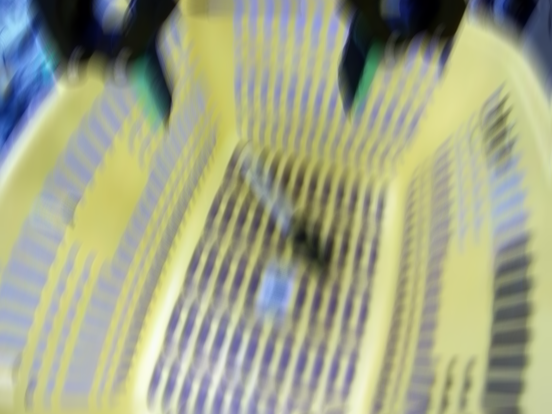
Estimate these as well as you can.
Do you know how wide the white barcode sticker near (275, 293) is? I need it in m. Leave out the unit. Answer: 0.025
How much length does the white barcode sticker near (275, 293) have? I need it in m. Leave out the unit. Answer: 0.040
